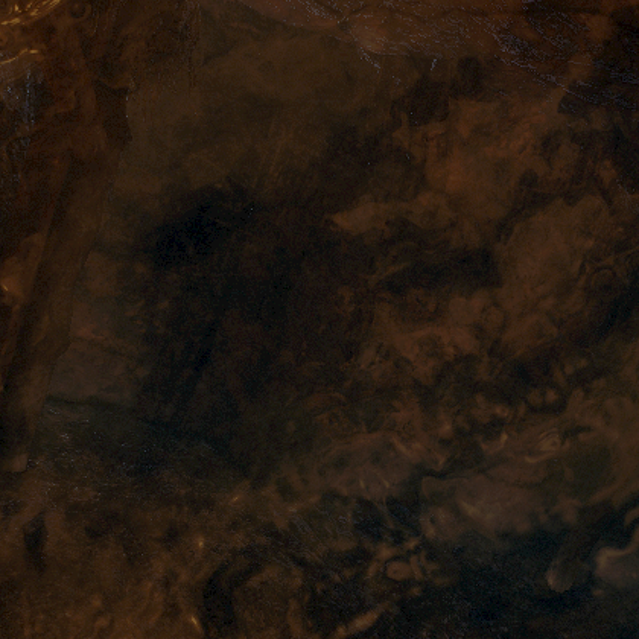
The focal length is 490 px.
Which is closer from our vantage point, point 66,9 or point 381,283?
point 66,9

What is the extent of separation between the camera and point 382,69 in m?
4.75

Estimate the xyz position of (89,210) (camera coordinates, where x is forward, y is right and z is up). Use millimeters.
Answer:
(3893, -1664, 793)

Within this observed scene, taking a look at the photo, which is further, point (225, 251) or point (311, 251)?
point (225, 251)

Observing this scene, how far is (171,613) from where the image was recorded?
11.4 ft

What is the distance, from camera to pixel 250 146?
17.7ft

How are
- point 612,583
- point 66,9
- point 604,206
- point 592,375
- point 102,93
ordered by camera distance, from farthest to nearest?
point 612,583 > point 592,375 > point 604,206 > point 102,93 > point 66,9

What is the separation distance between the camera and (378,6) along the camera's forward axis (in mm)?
3692

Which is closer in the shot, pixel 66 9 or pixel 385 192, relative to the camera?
pixel 66 9

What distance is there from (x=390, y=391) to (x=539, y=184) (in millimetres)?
2775

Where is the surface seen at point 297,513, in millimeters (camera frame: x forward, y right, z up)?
(4982, -198, -1991)

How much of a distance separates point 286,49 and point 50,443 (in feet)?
14.8

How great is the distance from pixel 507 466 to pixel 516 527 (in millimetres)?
918

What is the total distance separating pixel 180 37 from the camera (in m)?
3.88

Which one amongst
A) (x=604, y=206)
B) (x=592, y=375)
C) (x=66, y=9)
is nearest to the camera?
(x=66, y=9)

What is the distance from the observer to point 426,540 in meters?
5.44

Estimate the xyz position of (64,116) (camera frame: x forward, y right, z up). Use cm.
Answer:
(326, -152, 123)

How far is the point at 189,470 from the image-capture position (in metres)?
5.10

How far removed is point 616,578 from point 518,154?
548 cm

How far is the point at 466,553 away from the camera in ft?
18.0

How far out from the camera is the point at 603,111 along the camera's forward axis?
3.77 m

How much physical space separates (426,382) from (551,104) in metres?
3.13

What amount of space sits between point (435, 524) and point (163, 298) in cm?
418
